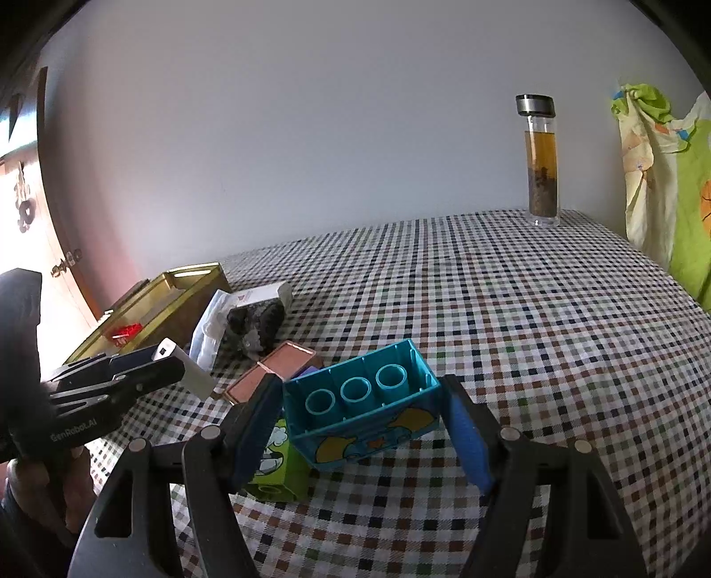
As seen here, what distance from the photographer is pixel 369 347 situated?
0.705 feet

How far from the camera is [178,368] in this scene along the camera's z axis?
14.9cm

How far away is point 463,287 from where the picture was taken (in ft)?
0.845

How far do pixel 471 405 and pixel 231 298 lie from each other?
0.928 ft

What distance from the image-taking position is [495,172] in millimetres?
398

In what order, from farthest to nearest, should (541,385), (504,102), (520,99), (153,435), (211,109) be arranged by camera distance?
1. (211,109)
2. (504,102)
3. (520,99)
4. (153,435)
5. (541,385)

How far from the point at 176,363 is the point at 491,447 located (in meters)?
0.180

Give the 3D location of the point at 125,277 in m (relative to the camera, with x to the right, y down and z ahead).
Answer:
(-0.790, -0.096, 0.667)

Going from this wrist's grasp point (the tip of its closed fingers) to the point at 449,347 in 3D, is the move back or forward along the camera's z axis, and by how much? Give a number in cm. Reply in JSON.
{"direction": "forward", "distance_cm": 6.6}

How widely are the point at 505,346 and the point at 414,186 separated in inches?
13.85

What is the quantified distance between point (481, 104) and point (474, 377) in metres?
0.442

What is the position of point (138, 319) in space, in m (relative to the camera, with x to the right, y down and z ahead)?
(-0.385, 0.023, 0.362)

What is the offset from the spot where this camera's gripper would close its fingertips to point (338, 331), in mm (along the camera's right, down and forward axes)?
(-20, -14, 114)

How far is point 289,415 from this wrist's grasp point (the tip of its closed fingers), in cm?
4.1

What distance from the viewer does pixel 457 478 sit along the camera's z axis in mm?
113

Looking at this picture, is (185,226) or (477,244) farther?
(185,226)

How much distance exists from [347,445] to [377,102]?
47.6 centimetres

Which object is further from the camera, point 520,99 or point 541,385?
point 520,99

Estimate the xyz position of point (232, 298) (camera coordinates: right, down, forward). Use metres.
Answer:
(-0.147, -0.008, 0.293)

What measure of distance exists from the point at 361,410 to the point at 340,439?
16mm

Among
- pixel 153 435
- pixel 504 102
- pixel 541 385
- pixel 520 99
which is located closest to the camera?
pixel 541 385

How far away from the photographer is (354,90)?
1.161ft

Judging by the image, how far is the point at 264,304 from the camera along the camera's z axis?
258 millimetres

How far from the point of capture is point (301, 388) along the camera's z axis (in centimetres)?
11.7

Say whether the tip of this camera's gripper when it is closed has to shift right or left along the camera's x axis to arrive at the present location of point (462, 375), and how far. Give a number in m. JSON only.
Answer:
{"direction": "right", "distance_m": 0.068}

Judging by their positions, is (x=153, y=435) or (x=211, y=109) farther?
(x=211, y=109)

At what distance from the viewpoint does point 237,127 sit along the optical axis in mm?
405
